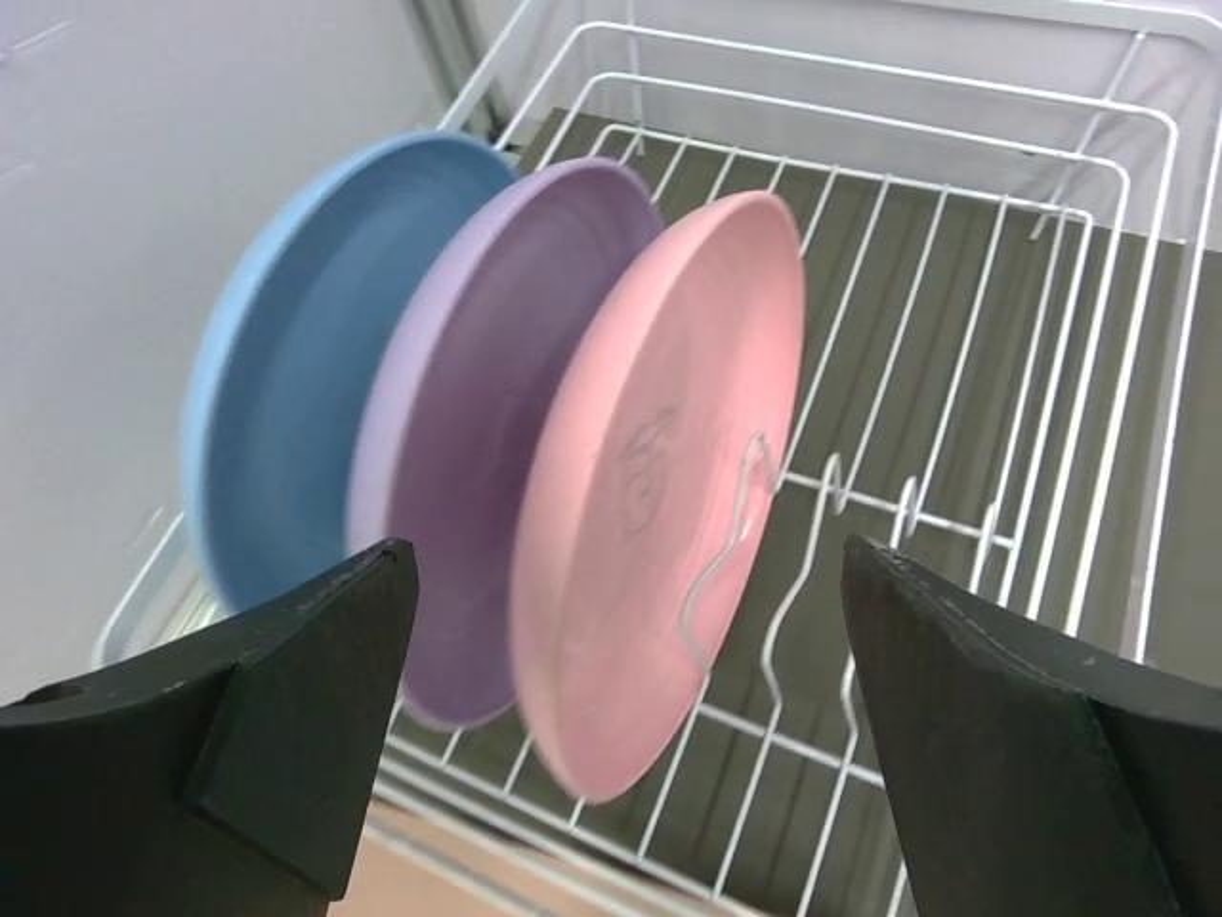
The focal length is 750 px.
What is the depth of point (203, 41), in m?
0.34
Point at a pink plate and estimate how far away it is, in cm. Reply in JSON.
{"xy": [690, 354], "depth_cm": 24.8}
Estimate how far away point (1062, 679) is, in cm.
7.8
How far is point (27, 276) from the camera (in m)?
0.31
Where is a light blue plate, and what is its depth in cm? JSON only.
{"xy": [312, 304], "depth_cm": 22.2}
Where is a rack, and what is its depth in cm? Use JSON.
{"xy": [995, 243], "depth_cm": 39.8}
